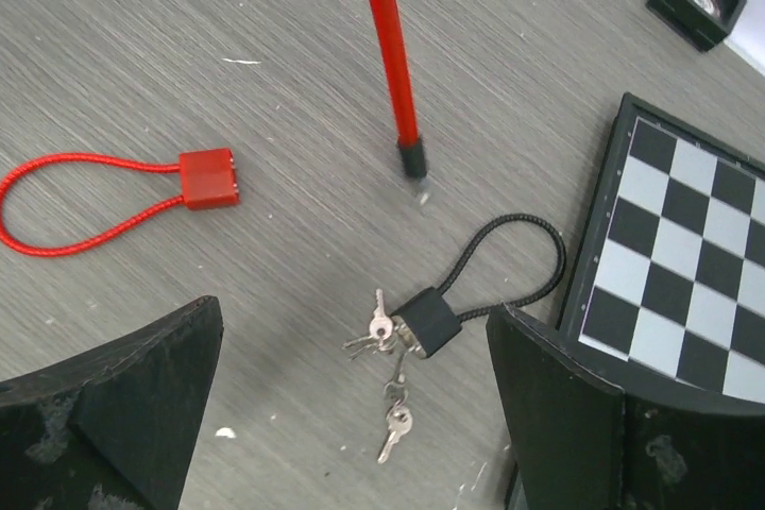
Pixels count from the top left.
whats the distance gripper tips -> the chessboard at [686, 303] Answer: 28 centimetres
